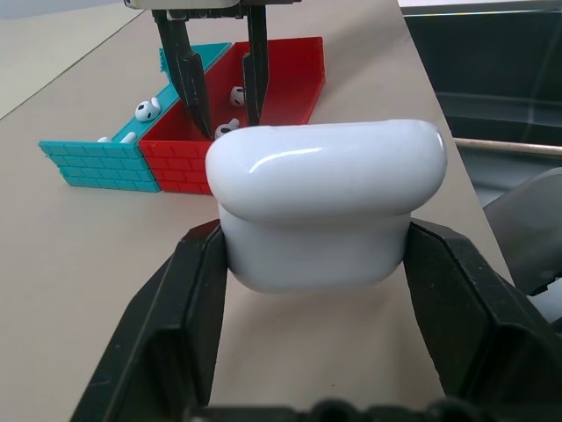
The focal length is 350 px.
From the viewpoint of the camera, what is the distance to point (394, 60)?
0.283 metres

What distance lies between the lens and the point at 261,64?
0.622 feet

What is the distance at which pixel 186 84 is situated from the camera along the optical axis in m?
0.194

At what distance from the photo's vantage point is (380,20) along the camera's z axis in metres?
0.358

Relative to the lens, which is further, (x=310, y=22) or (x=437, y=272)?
(x=310, y=22)

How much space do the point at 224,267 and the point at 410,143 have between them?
0.056 metres

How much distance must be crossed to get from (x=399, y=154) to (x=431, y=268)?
30mm

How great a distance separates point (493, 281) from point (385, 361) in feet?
0.176

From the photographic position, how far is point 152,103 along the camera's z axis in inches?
10.32

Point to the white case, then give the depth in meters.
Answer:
(325, 207), 0.071 meters

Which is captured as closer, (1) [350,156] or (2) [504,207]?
(1) [350,156]

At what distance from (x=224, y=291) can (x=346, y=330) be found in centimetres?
4.7

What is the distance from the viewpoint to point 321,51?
10.20 inches

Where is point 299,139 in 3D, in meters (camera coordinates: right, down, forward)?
(0.003, -0.015, 0.070)

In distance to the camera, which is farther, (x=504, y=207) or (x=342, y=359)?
(x=504, y=207)

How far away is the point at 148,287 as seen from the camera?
0.069m

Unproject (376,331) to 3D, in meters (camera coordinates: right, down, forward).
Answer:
(0.031, 0.039, 0.114)

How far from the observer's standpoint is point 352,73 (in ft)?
0.901
